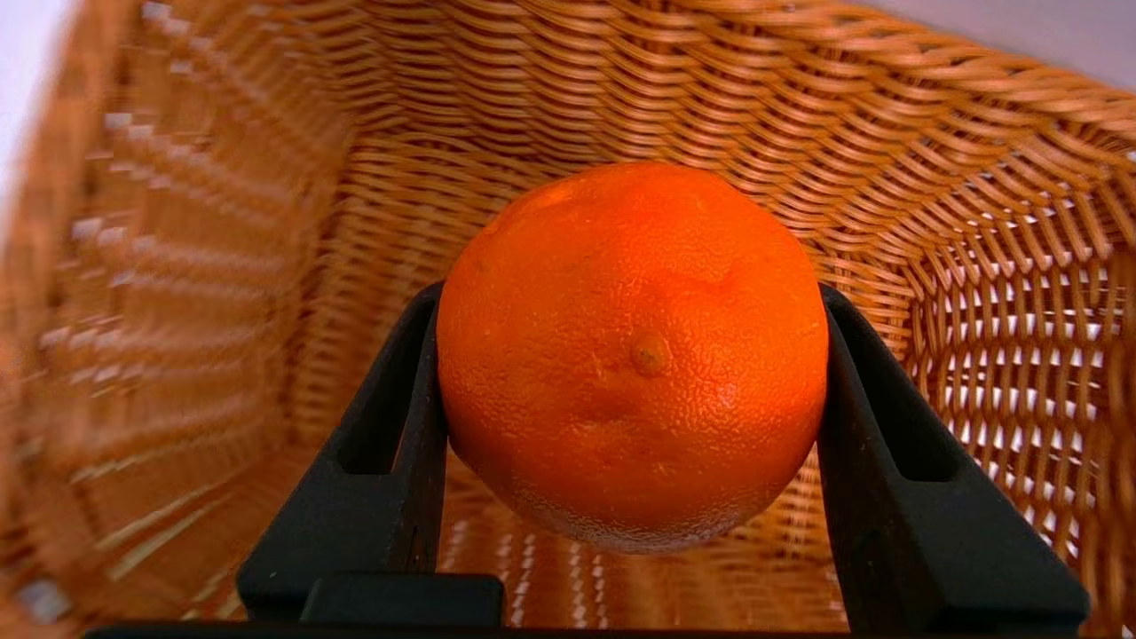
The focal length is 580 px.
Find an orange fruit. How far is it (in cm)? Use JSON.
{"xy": [633, 327], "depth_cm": 8.0}
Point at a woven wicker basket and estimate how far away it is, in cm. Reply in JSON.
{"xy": [286, 145], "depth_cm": 18.3}
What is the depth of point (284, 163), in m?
0.18
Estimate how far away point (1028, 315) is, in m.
0.19
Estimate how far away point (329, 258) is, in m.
0.20
